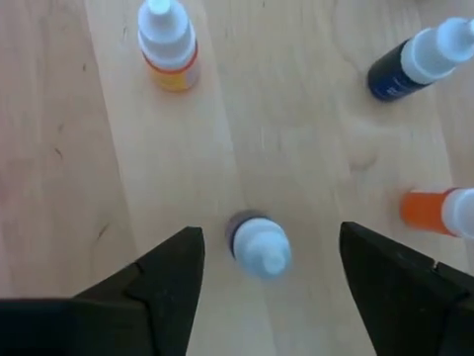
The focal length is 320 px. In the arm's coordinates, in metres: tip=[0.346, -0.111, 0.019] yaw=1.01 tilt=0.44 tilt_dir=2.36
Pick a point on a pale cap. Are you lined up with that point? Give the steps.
Pale cap: at (259, 243)
Where the gripper would land: (271, 233)
Gap right in the picture ~ -0.006 m
Gap up in the picture ~ -0.002 m
Picture right, in the arm's axes = (cos(yaw), sin(yaw)) = (cos(1.01), sin(1.01)) = (0.532, 0.847)
Picture up, in the arm's axes = (-sin(yaw), cos(yaw)) = (-0.847, 0.532)
Move = gap right * picture right + gap up * picture up = -0.006 * (0.532, 0.847) + (-0.002) * (-0.847, 0.532) = (-0.001, -0.006) m
Goal = tip + move = (0.346, -0.111) + (-0.001, -0.006) = (0.345, -0.117) m
Distance to move = sqrt((-0.001)**2 + (-0.006)**2) = 0.006 m
Lined up (within 0.02 m)? 0.006 < 0.02, so yes
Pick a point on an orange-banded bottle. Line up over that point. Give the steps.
Orange-banded bottle: at (167, 40)
Where the gripper would land: (271, 233)
Gap right in the picture ~ -0.033 m
Gap up in the picture ~ 0.056 m
Picture right, in the arm's axes = (cos(yaw), sin(yaw)) = (cos(1.01), sin(1.01)) = (0.532, 0.847)
Picture up, in the arm's axes = (-sin(yaw), cos(yaw)) = (-0.847, 0.532)
Move = gap right * picture right + gap up * picture up = -0.033 * (0.532, 0.847) + 0.056 * (-0.847, 0.532) = (-0.065, 0.002) m
Goal = tip + move = (0.346, -0.111) + (-0.065, 0.002) = (0.281, -0.109) m
Distance to move = sqrt((-0.065)**2 + 0.002**2) = 0.065 m
Lined up before moving (within 0.02 m)? 0.065 >= 0.02, so no
